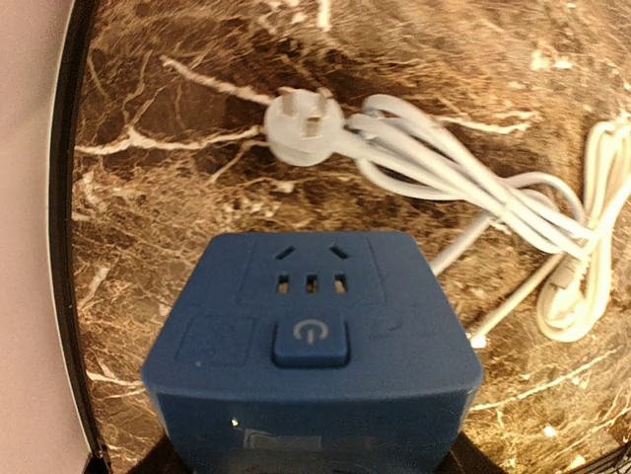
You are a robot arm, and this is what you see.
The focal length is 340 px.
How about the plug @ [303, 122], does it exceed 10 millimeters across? Yes.
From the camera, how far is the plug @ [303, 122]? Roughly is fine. ~0.15 meters.
